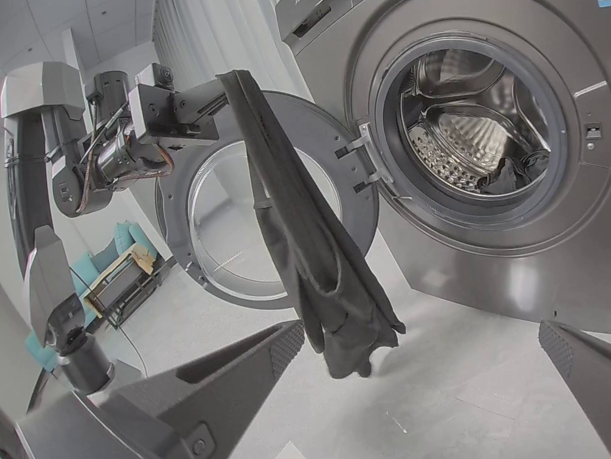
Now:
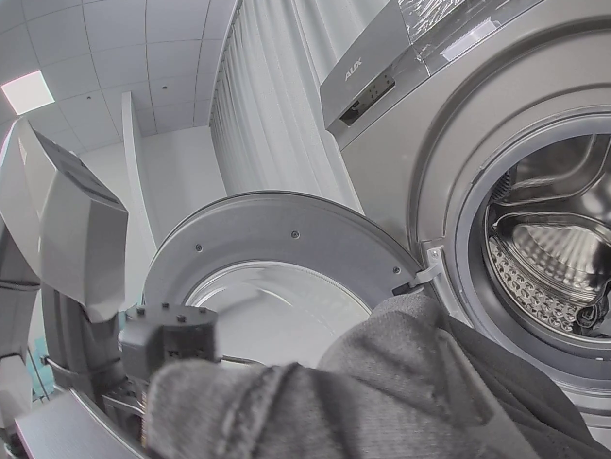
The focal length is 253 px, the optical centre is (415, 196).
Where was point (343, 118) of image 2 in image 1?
[295, 32]
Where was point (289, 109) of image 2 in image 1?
[239, 13]
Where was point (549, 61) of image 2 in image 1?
[425, 1]
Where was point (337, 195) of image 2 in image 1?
[292, 89]
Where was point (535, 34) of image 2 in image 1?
out of view
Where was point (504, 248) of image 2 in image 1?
[431, 132]
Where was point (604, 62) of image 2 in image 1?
[457, 4]
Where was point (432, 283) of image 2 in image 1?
[363, 148]
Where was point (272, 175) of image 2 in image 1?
hidden
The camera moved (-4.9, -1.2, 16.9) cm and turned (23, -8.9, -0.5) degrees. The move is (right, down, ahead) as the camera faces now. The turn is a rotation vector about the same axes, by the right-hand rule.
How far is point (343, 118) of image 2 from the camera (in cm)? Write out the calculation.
Match in image 1: (295, 32)
Lens distortion: too large to triangulate
Estimated depth ~ 36.3 cm
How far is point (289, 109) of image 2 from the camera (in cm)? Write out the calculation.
Match in image 1: (239, 13)
Lens distortion: too large to triangulate
Estimated depth ~ 146.4 cm
